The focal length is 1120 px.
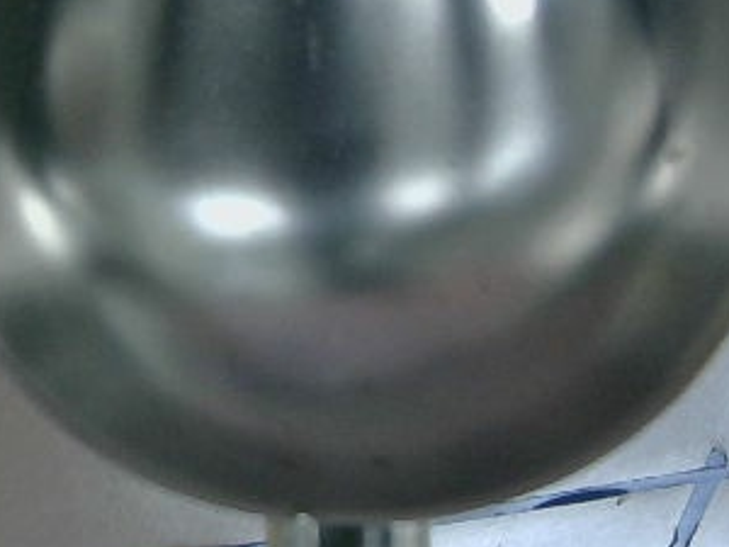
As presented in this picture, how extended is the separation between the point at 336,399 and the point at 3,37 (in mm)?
49

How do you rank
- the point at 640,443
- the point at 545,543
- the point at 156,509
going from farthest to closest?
1. the point at 545,543
2. the point at 640,443
3. the point at 156,509

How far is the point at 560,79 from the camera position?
11.6 centimetres

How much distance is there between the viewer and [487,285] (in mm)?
112

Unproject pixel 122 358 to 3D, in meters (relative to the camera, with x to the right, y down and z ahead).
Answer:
(-0.023, 0.008, 0.108)

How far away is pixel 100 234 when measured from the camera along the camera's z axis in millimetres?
107

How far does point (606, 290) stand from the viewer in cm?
11.7

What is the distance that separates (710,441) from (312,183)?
0.40m

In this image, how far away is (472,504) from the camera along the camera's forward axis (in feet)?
0.38

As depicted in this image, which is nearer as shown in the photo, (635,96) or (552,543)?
(635,96)

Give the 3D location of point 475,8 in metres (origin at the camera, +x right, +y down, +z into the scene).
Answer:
(0.011, -0.027, 0.114)

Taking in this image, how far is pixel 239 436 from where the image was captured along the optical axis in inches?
4.24

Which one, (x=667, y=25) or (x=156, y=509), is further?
(x=156, y=509)

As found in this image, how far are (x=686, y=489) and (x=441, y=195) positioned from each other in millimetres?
418

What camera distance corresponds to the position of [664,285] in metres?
0.12

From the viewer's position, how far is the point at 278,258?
108mm

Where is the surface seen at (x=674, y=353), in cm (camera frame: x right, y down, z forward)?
(3.1, 0.8, 12.0)

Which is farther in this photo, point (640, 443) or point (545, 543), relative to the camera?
point (545, 543)

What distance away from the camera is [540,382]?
114 mm

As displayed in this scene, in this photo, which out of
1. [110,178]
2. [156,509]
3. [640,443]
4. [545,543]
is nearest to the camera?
[110,178]

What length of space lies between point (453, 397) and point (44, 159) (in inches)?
1.81

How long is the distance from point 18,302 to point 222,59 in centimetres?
3.2
